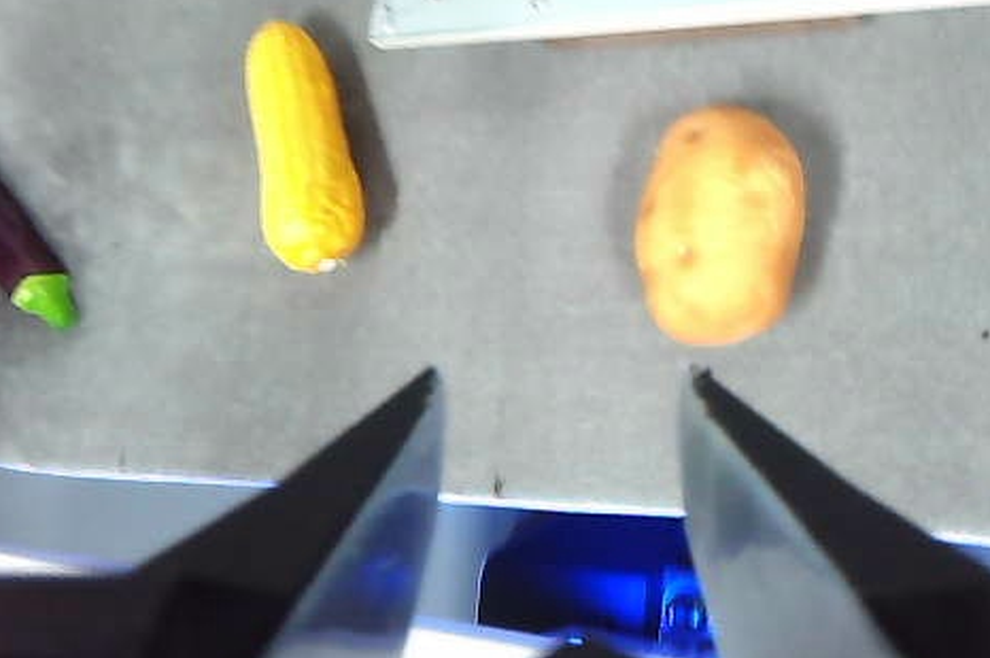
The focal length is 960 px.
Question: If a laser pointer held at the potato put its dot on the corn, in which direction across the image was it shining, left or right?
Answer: Left

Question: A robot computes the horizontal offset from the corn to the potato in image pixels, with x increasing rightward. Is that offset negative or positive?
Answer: Positive

